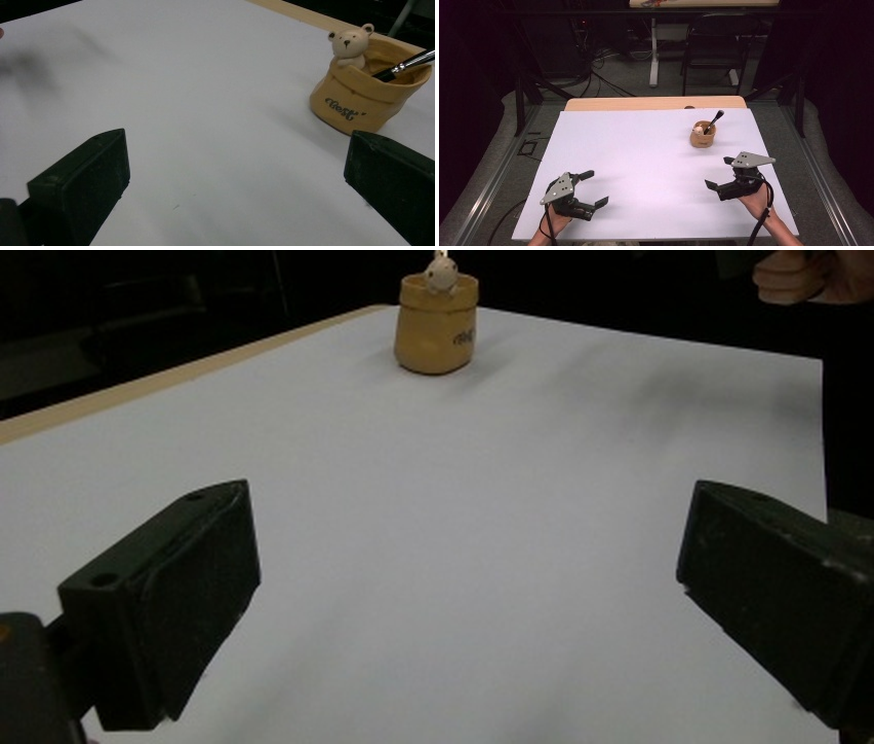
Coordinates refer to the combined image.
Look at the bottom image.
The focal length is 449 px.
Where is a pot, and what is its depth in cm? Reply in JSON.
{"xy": [437, 321], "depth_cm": 40.6}
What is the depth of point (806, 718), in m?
0.170
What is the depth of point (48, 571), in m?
0.221
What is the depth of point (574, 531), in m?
0.255
